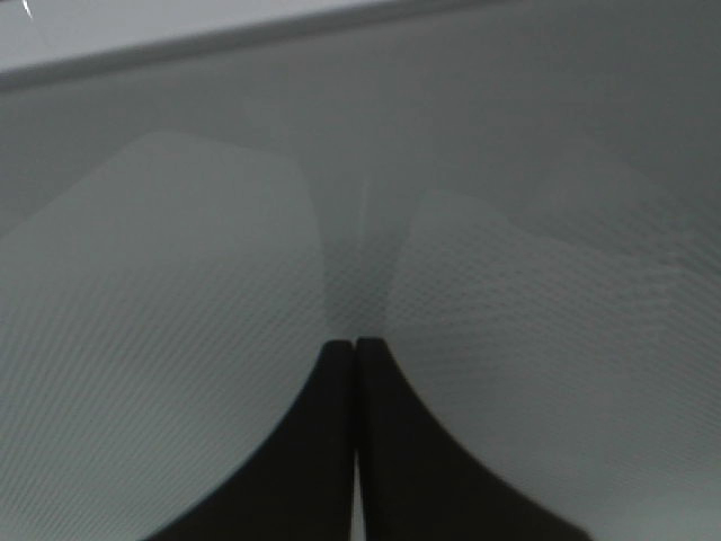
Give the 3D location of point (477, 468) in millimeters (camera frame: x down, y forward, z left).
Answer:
(28, 71, -15)

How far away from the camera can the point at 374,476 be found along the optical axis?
2.83 inches

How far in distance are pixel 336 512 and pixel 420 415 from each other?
2.6cm

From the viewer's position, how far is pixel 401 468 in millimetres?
72

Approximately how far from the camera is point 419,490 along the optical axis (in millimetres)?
67

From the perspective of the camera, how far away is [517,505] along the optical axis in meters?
0.064

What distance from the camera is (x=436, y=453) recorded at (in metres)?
0.076

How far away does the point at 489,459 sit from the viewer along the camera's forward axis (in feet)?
0.524

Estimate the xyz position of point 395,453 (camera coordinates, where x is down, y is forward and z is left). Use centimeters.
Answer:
(2.8, 7.6, -0.5)

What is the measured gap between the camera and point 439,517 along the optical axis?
0.060m

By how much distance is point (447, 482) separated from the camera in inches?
2.70

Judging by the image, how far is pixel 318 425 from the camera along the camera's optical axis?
84 mm

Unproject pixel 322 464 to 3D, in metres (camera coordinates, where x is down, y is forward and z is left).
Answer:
(0.029, 0.074, 0.005)
